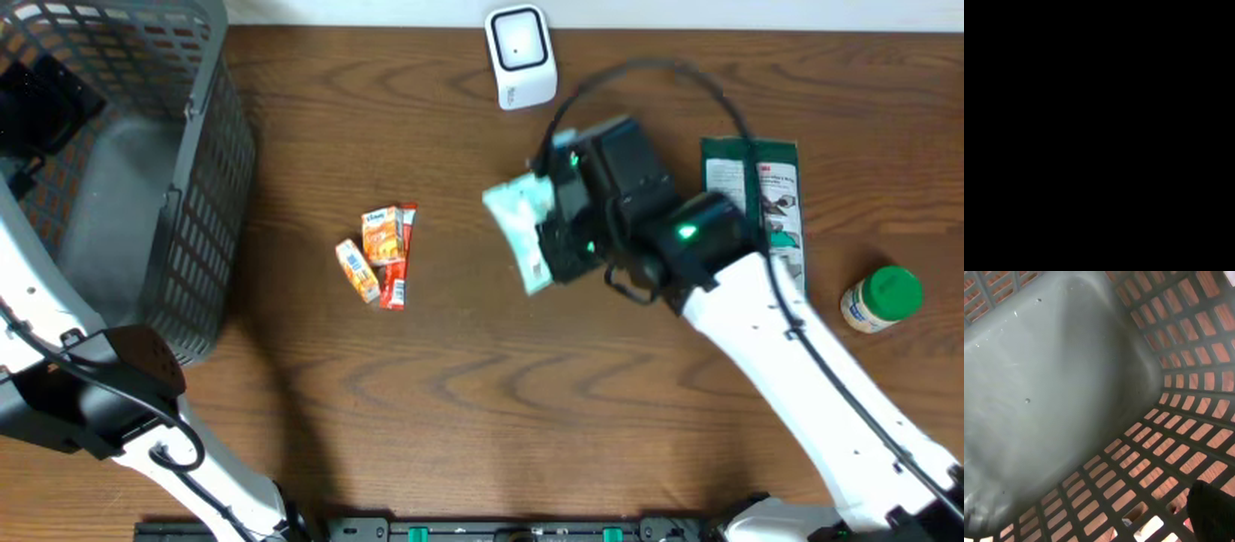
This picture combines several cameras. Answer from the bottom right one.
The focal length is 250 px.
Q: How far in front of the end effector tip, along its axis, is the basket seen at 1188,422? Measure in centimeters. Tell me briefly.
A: The approach-axis offset between the TCP and the basket seen at 1188,422 is 16.3cm.
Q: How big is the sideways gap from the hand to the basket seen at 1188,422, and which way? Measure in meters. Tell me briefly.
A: Measured left/right from the fingertips, the basket seen at 1188,422 sits 0.131m to the right.
